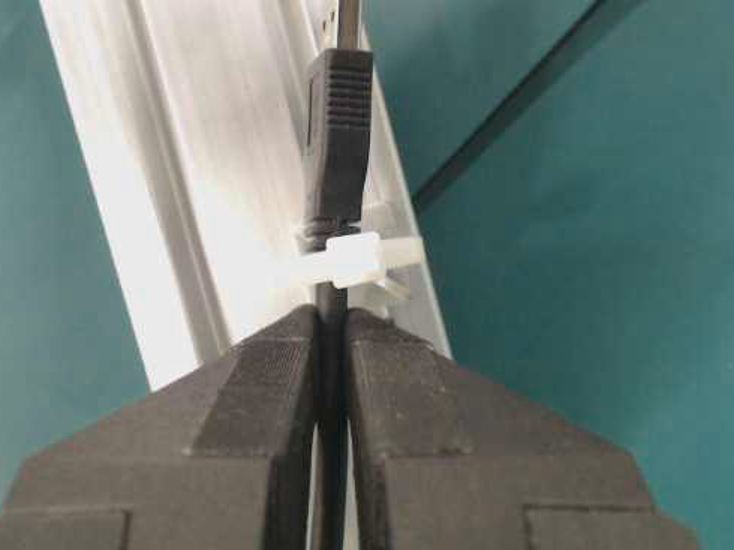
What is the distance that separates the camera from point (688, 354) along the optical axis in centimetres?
22.9

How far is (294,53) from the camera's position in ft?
0.635

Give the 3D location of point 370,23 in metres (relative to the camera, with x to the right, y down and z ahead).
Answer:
(0.001, -0.056, 0.221)

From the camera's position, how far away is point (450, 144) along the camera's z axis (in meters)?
0.223

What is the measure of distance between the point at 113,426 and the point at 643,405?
163mm

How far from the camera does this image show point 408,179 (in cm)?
22.2

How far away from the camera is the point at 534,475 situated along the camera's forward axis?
8.1 cm

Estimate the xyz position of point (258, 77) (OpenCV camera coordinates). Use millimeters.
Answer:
(-21, -39, 193)

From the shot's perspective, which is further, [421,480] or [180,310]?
[180,310]

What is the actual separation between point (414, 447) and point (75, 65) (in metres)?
0.132

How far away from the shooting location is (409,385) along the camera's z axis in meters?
0.109

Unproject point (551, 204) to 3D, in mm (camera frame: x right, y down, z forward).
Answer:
(42, -16, 226)

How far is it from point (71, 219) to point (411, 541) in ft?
0.530

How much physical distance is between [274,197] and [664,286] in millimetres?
95

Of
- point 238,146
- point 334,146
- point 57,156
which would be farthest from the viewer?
point 57,156

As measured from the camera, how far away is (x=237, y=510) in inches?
2.94

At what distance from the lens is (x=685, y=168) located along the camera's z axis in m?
0.228

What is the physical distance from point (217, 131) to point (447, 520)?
132mm

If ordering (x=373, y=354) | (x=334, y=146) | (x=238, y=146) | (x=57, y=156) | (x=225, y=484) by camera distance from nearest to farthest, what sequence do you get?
(x=225, y=484) < (x=373, y=354) < (x=334, y=146) < (x=238, y=146) < (x=57, y=156)

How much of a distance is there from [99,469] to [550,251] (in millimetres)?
162

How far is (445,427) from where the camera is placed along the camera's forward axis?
0.093m

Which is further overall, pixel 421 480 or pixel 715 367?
pixel 715 367

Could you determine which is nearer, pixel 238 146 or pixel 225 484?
pixel 225 484
